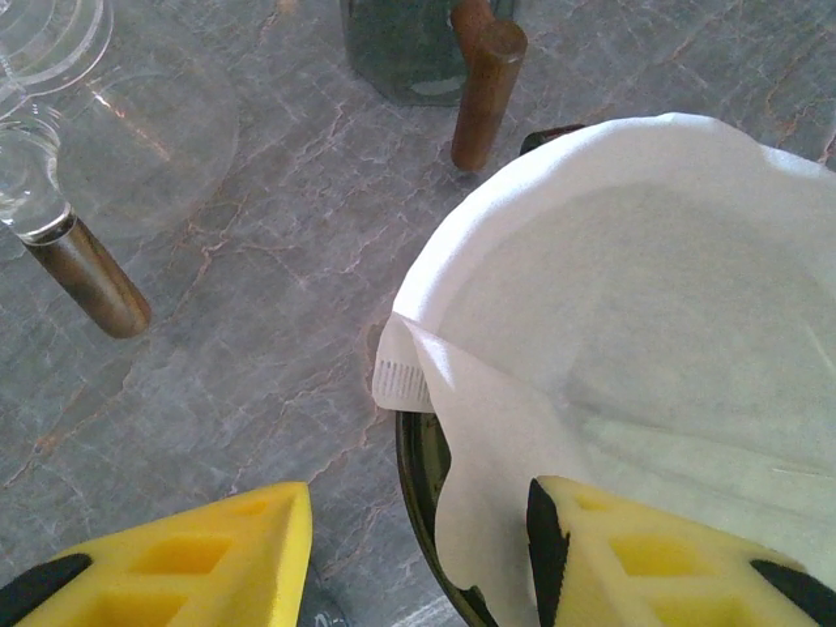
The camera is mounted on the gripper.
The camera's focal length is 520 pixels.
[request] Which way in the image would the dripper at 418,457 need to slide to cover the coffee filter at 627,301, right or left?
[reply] right
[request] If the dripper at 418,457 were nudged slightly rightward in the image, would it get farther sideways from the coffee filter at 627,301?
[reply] no
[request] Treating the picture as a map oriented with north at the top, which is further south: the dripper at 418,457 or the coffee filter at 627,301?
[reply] the dripper
